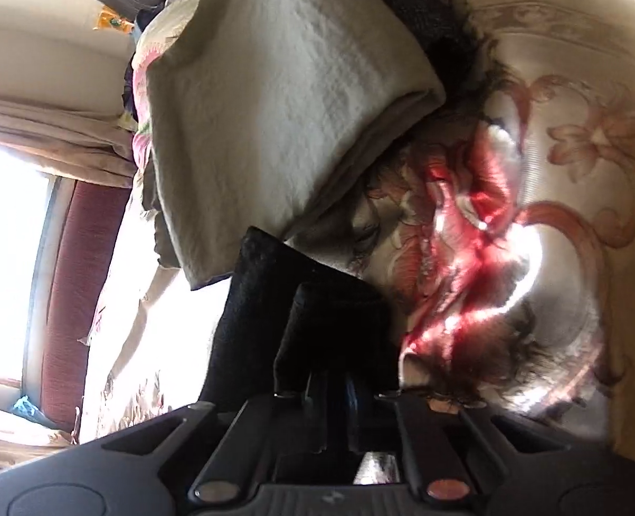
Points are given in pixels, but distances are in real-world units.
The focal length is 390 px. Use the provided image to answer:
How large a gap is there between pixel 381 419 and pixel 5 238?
8.917 ft

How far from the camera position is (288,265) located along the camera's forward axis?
0.142 metres

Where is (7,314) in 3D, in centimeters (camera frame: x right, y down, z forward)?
(-203.2, 32.6, 195.9)

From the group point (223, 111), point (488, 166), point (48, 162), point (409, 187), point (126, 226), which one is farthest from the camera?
point (48, 162)

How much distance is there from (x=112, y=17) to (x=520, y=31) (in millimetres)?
1784

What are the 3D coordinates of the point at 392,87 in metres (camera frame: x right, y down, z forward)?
(0.022, -0.052, 0.109)

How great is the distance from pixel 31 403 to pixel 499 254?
2.838 metres

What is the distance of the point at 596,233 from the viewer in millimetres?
70

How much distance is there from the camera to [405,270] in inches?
5.49

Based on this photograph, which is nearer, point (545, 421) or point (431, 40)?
point (545, 421)

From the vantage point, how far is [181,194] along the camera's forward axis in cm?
20.9

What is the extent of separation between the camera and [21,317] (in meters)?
2.008

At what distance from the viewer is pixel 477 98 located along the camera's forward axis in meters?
0.108

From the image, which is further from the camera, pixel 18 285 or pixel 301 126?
pixel 18 285

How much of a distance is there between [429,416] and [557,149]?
2.74 inches

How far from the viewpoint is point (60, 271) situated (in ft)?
6.340

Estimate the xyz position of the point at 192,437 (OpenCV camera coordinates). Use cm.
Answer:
(-2.6, 3.7, 7.2)

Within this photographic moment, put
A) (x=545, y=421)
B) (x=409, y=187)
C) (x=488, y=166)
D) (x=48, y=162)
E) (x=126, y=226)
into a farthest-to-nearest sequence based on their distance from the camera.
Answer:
(x=48, y=162), (x=126, y=226), (x=409, y=187), (x=488, y=166), (x=545, y=421)

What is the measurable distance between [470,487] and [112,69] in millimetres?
2577

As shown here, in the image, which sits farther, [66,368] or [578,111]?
[66,368]

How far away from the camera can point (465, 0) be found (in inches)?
4.72

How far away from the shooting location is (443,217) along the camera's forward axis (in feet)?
0.391

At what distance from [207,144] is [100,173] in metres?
2.130
